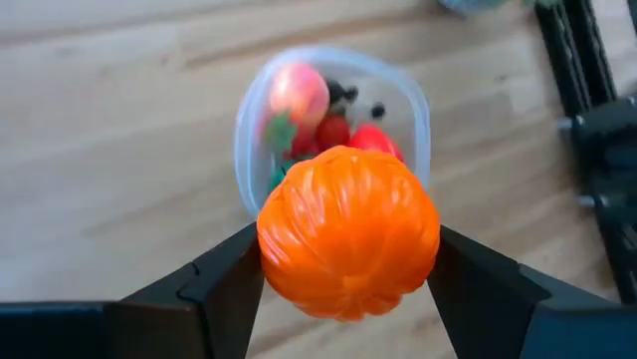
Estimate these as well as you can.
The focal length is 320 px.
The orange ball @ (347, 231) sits 7.7 centimetres from the camera.
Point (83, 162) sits 25.8 centimetres from the camera.
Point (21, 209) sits 24.3 centimetres from the camera.
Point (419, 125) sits 36.1 centimetres from the camera.
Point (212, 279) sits 6.6 centimetres from the camera.
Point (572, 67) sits 42.9 centimetres from the camera.
